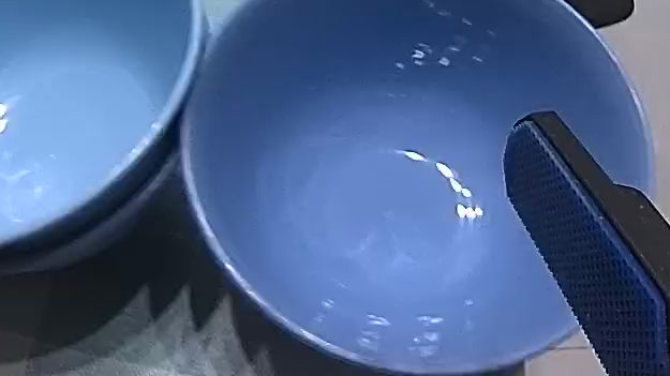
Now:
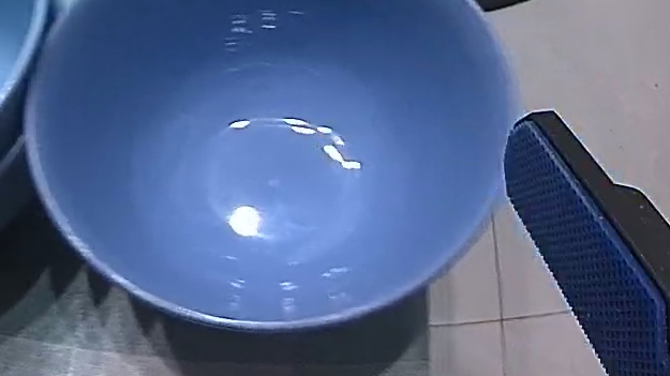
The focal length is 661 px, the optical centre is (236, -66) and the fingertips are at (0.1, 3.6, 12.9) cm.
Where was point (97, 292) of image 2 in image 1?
[198, 316]
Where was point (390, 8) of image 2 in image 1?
[530, 52]
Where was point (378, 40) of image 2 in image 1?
[506, 80]
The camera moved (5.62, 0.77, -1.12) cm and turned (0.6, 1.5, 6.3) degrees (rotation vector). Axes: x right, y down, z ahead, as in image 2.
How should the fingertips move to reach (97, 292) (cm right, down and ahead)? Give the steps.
In image 1: (198, 316)
Lens distortion: too large to triangulate
Estimated depth ≈ 25.2 cm
Right of the camera ≈ -6.1 cm
Down from the camera ≈ 15.6 cm
From the fingertips = (right, down, depth) − fingertips = (-6.1, 15.6, 25.2) − (0.1, 3.6, 12.9) = (-6.2, 12.0, 12.3) cm
If I closed now, would that point be between the fingertips? no
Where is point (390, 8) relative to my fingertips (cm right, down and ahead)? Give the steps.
In image 1: (530, 52)
Lens distortion: too large to triangulate
Estimated depth ≈ 27.0 cm
Right of the camera = (x − centre x) × depth ÷ focal length = (390 − 236) × 27.0 ÷ 661 = 6.3 cm
Down from the camera = (y − centre y) × depth ÷ focal length = (8 − (-66)) × 27.0 ÷ 661 = 3.0 cm
From the fingertips = (right, down, depth) − fingertips = (6.3, 3.0, 27.0) − (0.1, 3.6, 12.9) = (6.2, -0.6, 14.1) cm
If I closed now, would that point be between the fingertips? no
